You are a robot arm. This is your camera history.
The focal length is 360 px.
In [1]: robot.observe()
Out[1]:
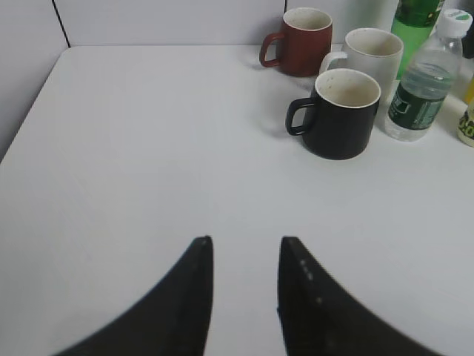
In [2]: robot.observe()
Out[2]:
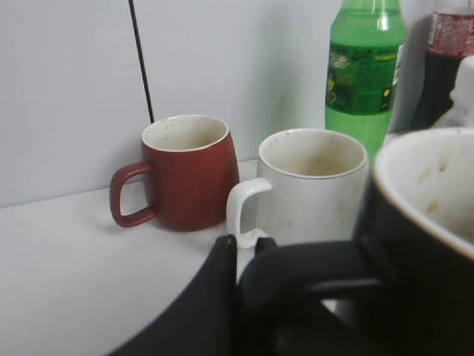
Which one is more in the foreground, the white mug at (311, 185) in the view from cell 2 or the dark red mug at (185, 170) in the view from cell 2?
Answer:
white mug
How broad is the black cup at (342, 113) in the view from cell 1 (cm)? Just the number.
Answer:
10.3
